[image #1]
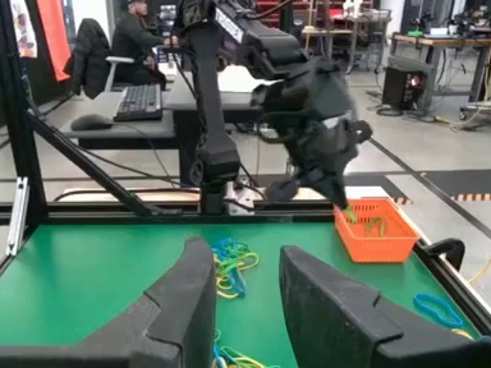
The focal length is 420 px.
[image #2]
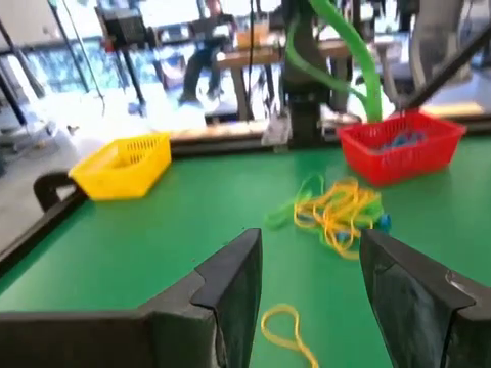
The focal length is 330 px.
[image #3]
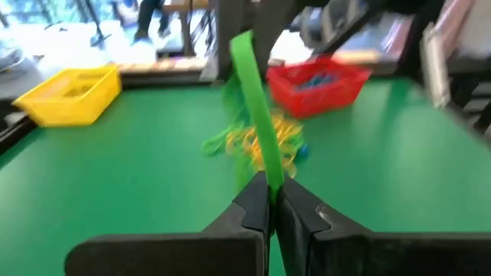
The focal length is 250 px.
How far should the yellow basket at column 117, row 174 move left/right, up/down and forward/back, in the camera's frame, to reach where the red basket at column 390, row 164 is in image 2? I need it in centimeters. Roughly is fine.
Right: 39 cm / up: 1 cm / back: 4 cm
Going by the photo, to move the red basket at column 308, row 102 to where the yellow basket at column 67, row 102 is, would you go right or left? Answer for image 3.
Left
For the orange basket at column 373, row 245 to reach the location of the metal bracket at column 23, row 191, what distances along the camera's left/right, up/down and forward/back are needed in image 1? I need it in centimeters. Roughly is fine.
Left: 62 cm / up: 9 cm / forward: 9 cm
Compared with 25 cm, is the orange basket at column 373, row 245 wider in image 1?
No
